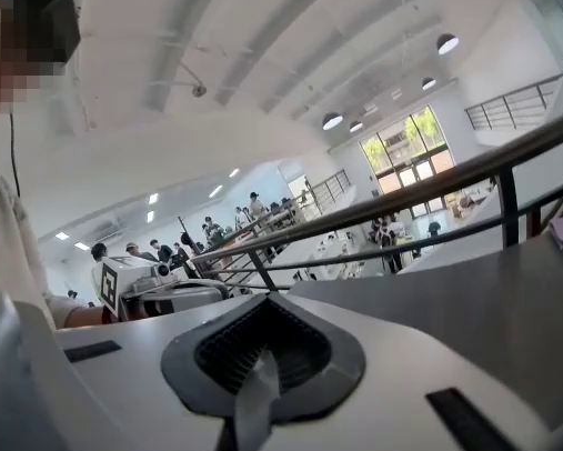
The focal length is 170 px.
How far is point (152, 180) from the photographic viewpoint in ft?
6.656

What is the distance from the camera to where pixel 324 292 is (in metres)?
0.693

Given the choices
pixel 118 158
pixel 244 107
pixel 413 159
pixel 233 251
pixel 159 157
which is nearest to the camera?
pixel 233 251

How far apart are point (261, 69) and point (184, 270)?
4.106m

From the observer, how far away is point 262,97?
3674 mm

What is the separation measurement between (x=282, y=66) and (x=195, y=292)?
4.436 m

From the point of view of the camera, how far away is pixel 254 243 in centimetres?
113.4

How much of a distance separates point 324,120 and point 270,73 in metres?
1.635

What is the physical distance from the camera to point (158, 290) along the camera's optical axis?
0.574ft

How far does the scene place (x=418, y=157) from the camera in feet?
18.144

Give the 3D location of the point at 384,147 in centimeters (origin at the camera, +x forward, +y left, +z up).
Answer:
(602.6, -436.4, 318.5)

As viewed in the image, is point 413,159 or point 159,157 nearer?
point 159,157

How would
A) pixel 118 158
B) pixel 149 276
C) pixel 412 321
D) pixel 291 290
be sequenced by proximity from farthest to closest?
pixel 118 158, pixel 291 290, pixel 412 321, pixel 149 276

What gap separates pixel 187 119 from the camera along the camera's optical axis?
2579mm

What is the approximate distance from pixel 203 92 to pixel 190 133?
120.3 centimetres

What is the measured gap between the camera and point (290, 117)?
507.0cm

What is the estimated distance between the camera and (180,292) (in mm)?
161

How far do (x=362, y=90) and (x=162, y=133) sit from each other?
636.7 cm

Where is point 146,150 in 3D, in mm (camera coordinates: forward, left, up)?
(1994, 2101, 1141)

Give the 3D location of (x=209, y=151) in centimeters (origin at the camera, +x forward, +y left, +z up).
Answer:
(282.0, 135.8, 138.9)

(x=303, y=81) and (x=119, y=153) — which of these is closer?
(x=119, y=153)

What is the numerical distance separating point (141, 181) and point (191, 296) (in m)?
2.675
